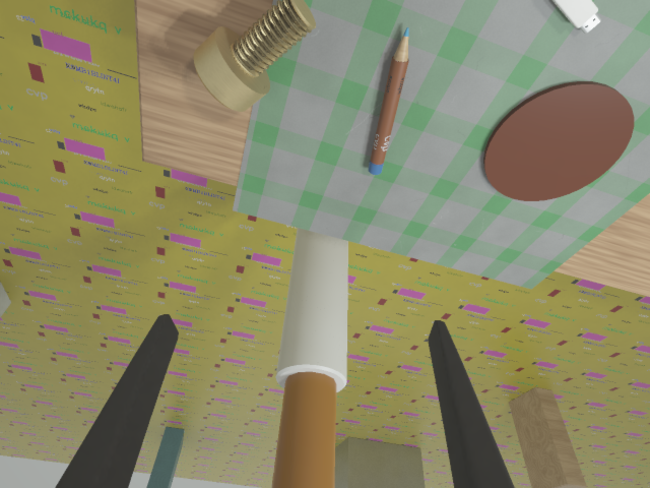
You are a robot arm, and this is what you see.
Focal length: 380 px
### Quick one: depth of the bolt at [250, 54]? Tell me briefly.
Close to 18.8 centimeters.

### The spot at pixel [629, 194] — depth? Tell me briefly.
Approximately 27.1 centimeters.

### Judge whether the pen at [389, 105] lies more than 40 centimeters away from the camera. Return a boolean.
false

